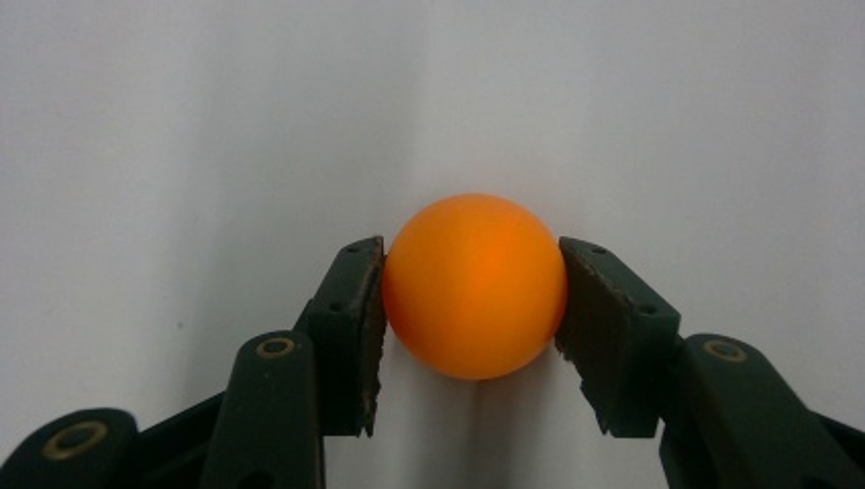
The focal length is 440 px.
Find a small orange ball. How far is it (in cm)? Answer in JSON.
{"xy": [474, 284], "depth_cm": 7.2}
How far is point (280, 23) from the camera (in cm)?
13.5
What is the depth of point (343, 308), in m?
0.07
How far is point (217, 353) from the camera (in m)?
0.12
